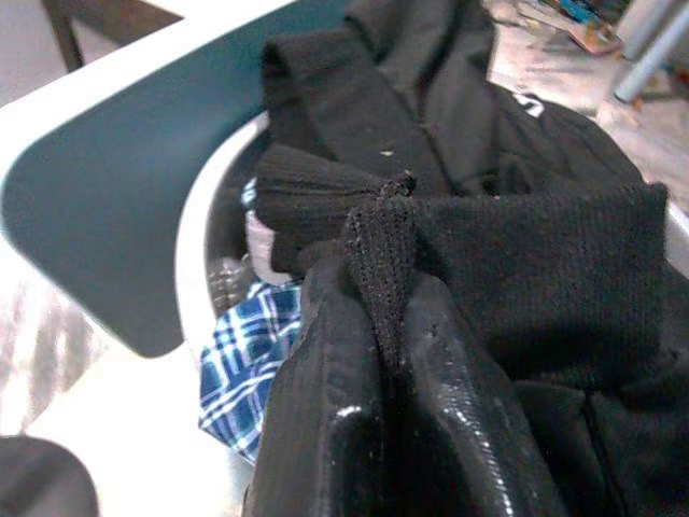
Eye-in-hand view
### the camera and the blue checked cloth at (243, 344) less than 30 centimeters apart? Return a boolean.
true

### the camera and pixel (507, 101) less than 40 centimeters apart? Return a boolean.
true

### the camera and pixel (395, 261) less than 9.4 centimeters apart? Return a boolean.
true

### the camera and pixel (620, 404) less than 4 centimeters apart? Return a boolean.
false

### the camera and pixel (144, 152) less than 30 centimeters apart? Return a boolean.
true

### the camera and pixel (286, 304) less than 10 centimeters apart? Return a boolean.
false

